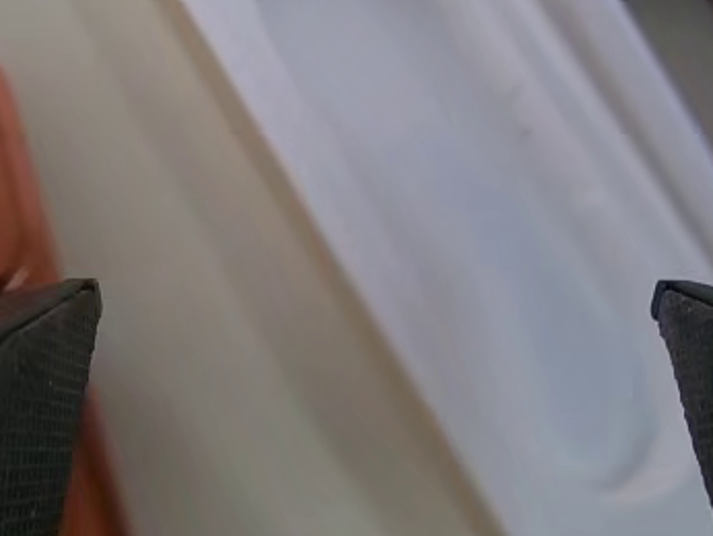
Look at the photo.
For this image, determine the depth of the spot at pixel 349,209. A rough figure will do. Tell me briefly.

The distance between the lens and the spot at pixel 349,209 is 6 inches.

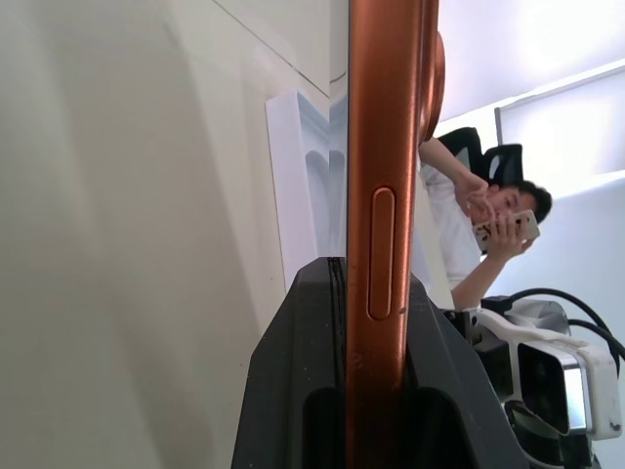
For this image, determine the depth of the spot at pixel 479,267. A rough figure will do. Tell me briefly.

The distance between the lens and the spot at pixel 479,267 is 40 inches.

